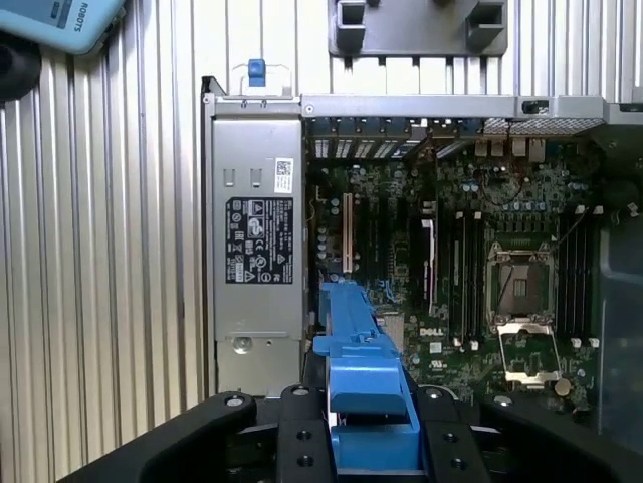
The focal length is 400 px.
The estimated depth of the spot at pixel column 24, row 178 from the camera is 18.6 in.
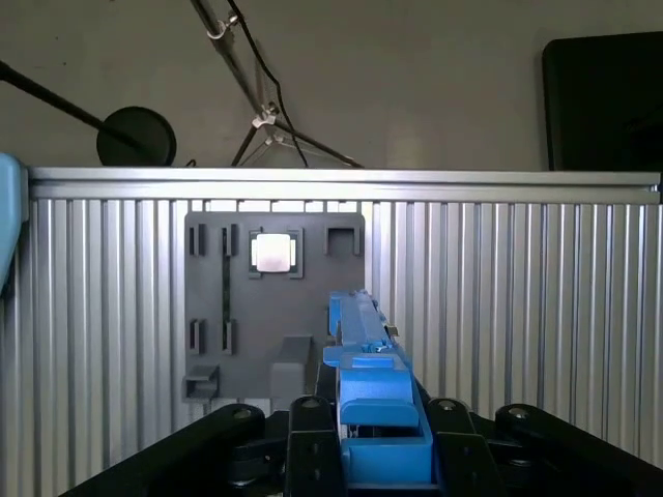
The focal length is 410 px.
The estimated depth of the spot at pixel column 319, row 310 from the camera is 18.7 in.
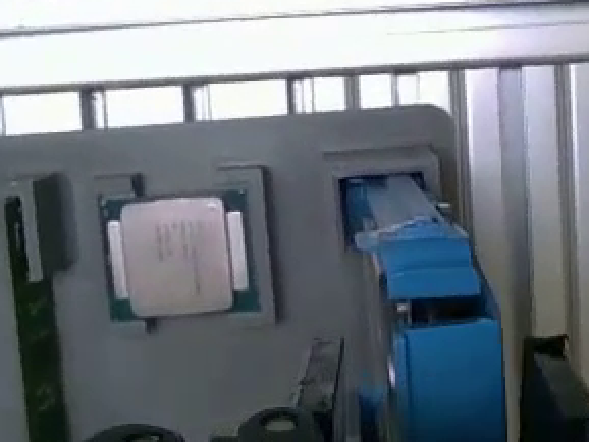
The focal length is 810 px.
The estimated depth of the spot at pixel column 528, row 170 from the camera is 12.0 in.
